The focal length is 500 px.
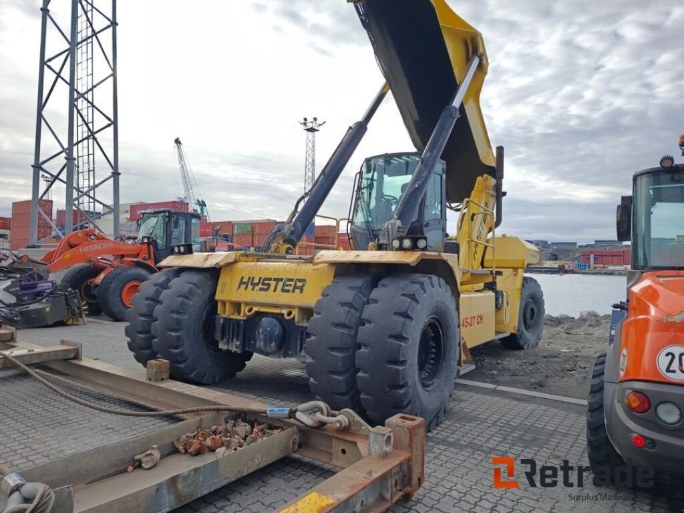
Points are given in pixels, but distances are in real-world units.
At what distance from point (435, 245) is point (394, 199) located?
73 centimetres

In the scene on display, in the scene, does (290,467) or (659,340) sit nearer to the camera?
(659,340)

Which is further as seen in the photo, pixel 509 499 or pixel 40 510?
pixel 509 499

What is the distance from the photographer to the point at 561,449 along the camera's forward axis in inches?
151

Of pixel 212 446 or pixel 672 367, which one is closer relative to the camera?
pixel 672 367

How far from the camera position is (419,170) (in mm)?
5289

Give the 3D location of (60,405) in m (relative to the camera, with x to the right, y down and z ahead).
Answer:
(-2.62, 1.38, 4.62)

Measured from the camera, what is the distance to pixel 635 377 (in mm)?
2600

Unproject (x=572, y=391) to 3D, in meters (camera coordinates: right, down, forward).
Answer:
(2.61, 1.54, 5.65)

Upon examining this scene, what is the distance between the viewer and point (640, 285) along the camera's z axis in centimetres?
321

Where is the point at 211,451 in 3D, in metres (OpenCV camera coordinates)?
(-0.81, 1.21, 3.10)

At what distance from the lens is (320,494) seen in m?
2.23

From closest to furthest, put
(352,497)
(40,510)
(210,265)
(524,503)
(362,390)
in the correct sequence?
1. (40,510)
2. (352,497)
3. (524,503)
4. (362,390)
5. (210,265)

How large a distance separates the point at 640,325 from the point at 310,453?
208 centimetres

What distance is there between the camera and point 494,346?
345 inches

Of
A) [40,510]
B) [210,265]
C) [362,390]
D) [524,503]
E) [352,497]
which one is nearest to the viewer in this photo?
[40,510]

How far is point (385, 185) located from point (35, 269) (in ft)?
30.1

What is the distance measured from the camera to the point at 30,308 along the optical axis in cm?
973

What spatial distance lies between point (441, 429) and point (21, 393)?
13.5 ft

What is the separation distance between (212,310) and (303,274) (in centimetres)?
123

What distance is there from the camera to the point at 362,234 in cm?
591

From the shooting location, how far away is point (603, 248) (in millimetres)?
24594

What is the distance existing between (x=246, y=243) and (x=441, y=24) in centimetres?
3197
